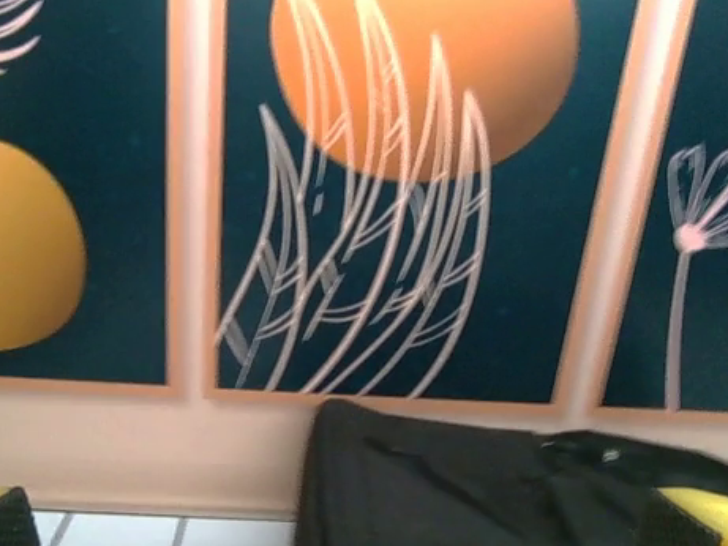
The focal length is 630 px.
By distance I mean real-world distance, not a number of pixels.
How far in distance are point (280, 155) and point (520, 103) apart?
0.193 meters

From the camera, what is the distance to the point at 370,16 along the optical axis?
0.470m

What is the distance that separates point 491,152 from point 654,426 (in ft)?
1.013

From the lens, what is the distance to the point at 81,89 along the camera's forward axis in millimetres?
461

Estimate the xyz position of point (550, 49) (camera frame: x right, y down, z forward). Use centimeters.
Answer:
(14.2, -17.1, 49.1)

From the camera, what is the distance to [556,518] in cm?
43.5

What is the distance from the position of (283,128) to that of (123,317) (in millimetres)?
208

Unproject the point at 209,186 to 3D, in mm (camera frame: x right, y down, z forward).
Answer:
(-124, -69, 493)

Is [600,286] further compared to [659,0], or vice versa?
[600,286]

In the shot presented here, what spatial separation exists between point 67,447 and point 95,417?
3.9cm

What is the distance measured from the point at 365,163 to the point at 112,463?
0.347 metres

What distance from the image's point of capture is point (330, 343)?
54.3cm

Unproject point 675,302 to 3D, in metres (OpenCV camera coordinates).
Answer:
(0.274, 0.026, 0.565)

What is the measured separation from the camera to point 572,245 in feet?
1.772

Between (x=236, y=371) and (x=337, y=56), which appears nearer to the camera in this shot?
(x=337, y=56)

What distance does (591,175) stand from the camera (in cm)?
52.4

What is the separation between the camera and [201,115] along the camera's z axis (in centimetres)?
47.7

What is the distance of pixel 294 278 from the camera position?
52.3cm

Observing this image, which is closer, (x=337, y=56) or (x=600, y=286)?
(x=337, y=56)

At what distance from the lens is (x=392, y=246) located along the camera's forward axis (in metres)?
0.524

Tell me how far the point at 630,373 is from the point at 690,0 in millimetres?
311
